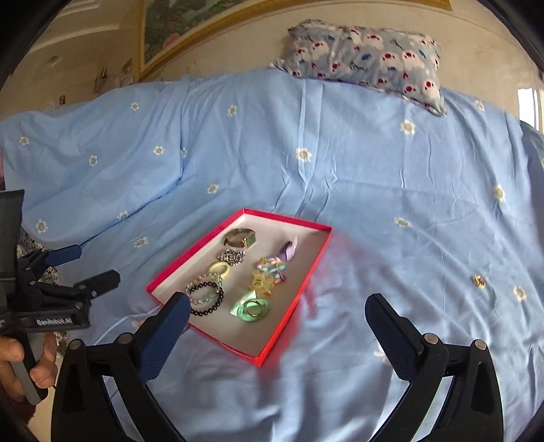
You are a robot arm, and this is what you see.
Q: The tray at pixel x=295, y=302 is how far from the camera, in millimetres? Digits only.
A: 266
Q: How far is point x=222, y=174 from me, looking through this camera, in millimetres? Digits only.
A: 694
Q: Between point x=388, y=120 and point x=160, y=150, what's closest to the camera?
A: point x=388, y=120
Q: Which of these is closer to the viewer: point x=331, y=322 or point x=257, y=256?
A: point x=331, y=322
